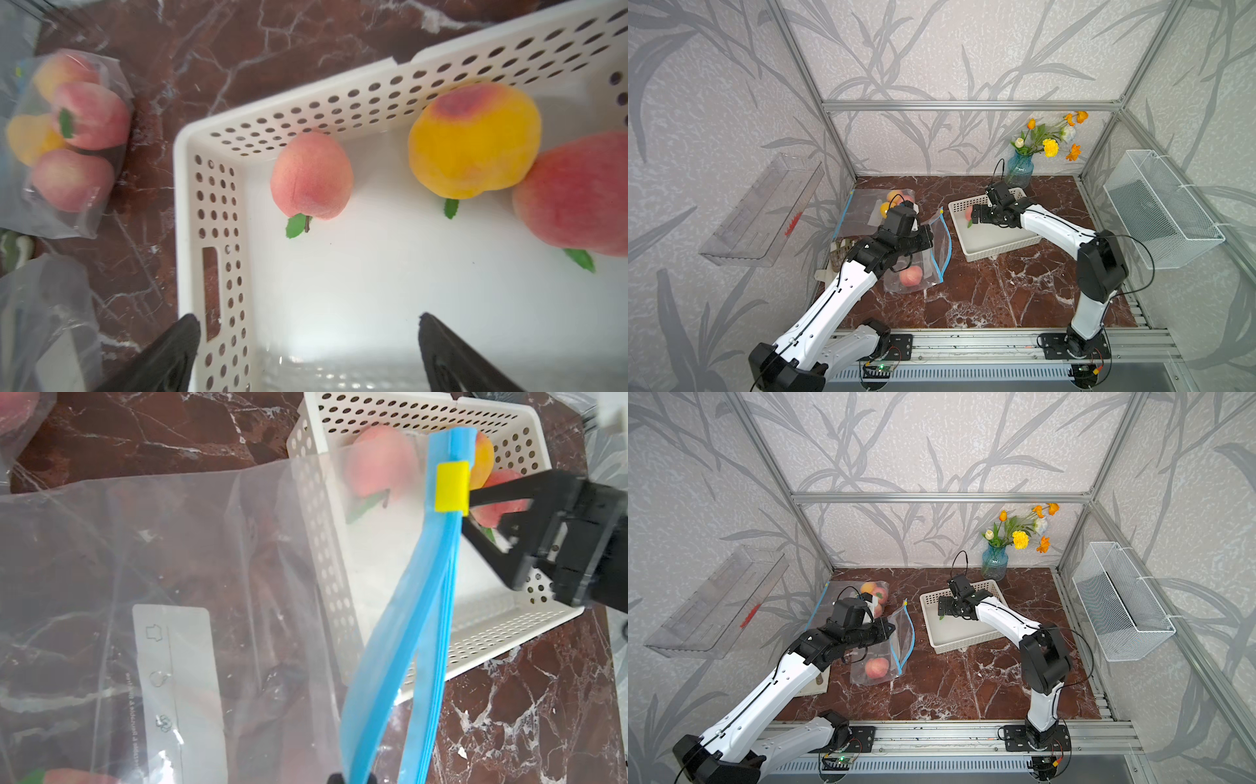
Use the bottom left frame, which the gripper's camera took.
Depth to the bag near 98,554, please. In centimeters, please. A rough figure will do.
28 cm.
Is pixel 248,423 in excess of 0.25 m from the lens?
Yes.
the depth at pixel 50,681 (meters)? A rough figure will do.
0.25 m.
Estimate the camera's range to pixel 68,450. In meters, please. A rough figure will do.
0.28 m.
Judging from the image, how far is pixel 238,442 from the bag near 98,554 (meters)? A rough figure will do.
0.15 m.
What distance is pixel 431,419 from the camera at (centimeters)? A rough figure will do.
38 cm.
